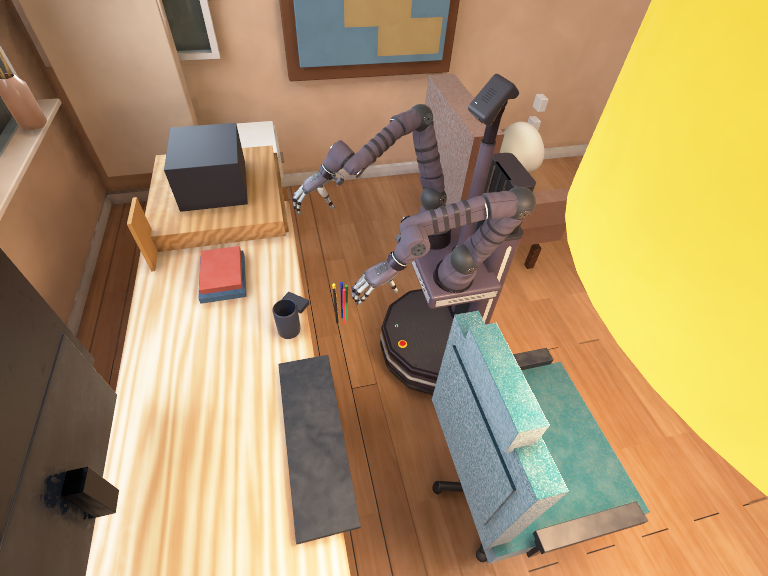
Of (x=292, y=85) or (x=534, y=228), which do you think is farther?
(x=292, y=85)

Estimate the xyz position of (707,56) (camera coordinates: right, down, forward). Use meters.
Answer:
(0.269, -0.193, 0.357)

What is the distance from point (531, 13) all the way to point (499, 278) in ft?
7.45

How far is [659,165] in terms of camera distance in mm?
415

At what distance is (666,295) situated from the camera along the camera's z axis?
0.42 m

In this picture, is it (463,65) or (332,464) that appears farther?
(463,65)

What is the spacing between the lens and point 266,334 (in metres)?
1.64

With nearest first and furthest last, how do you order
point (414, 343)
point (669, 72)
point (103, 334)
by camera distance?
point (669, 72) → point (414, 343) → point (103, 334)

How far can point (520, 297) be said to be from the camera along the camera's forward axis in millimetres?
2838

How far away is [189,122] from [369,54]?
4.153 ft

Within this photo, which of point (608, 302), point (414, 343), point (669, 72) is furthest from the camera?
point (414, 343)

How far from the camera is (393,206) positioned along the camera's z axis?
11.234 ft

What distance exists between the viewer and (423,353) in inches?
86.99

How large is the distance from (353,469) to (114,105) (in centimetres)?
254.2

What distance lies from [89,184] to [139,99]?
0.79m

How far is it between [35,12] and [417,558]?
127.33 inches

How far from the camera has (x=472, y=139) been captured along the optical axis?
208.8 cm

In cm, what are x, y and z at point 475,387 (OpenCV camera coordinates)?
(26.2, 28.5, 123.0)

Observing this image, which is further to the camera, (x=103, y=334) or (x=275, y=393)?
(x=103, y=334)

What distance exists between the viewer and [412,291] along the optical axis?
8.175 feet

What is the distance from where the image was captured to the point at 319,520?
120.7cm

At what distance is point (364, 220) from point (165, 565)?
8.302ft

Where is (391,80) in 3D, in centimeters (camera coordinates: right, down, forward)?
(5.5, -151.9, 314.4)
